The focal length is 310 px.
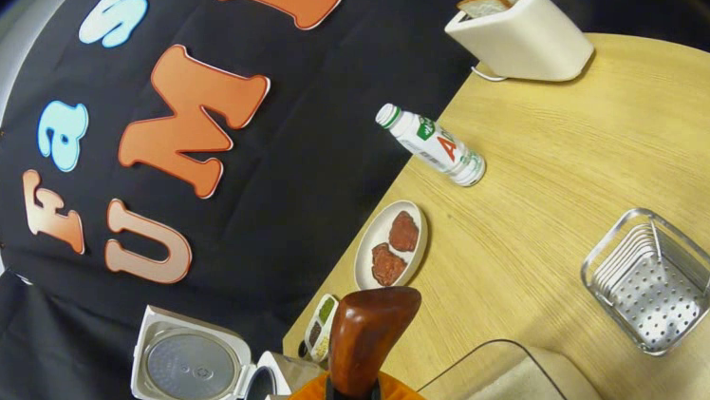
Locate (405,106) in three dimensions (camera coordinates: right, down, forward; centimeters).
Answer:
(13.0, -27.6, 74.2)

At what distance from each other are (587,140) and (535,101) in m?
0.16

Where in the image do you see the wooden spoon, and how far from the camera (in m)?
[362,342], 0.089 m

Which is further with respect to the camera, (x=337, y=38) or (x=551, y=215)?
(x=337, y=38)

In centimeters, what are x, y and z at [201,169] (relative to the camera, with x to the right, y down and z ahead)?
(-38.1, -9.7, 68.4)

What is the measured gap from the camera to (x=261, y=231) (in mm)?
793

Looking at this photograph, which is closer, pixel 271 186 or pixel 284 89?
pixel 284 89

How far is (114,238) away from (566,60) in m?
1.13

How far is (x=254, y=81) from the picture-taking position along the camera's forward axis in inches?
25.02

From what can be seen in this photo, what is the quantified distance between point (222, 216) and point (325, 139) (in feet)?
1.15

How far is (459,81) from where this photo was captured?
732 mm

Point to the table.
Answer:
(642,139)

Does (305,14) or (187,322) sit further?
(305,14)

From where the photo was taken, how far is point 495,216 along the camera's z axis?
1.360 ft

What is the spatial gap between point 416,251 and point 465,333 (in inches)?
7.49

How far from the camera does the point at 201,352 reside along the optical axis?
0.43 meters

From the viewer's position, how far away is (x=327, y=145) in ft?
2.44

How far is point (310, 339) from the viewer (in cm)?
68.3

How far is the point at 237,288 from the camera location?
85.1 centimetres
